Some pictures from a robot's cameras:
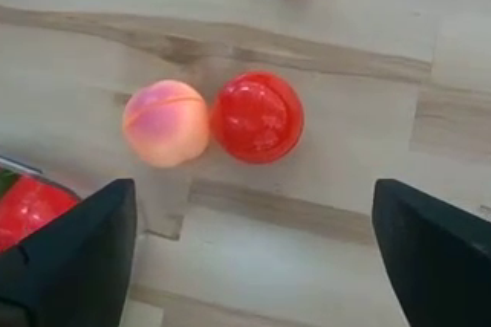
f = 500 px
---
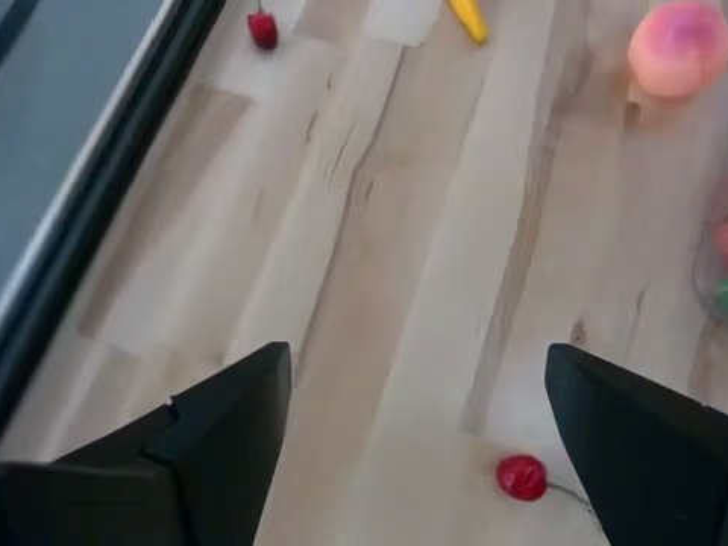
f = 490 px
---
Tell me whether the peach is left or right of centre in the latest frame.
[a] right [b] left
[a]
